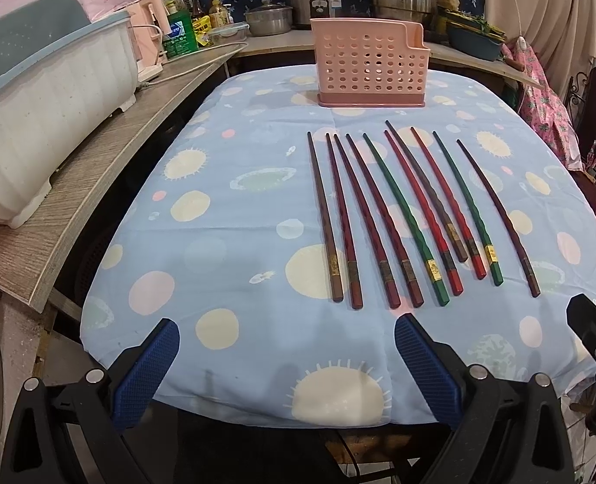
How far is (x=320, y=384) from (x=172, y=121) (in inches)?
20.86

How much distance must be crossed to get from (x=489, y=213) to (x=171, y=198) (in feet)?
1.19

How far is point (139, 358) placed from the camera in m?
0.07

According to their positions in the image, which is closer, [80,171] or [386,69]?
[80,171]

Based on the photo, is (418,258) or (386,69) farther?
(386,69)

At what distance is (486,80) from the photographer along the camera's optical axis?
0.66 m

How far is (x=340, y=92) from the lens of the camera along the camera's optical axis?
0.37 m

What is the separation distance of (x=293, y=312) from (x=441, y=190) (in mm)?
203

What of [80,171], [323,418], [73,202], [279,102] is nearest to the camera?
[323,418]

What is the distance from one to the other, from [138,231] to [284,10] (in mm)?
971

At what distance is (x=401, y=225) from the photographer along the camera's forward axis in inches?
9.22

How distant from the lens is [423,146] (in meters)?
0.30

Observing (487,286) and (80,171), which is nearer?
(487,286)

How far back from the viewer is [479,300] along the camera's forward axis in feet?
0.59

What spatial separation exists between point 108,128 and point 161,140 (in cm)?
15.1

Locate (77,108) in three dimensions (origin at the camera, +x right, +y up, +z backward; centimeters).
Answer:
(-30.6, 18.8, -24.2)

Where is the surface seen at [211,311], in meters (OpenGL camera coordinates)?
(-0.068, -0.056, -0.200)

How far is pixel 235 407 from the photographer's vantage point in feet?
0.53

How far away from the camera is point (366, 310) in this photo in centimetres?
19.0

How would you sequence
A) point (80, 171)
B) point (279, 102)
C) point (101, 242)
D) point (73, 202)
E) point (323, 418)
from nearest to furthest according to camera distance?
point (323, 418) < point (73, 202) < point (80, 171) < point (279, 102) < point (101, 242)

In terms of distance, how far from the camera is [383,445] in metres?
0.33

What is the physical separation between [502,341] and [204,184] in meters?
0.34

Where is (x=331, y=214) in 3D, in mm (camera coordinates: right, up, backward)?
(31, 26, -250)
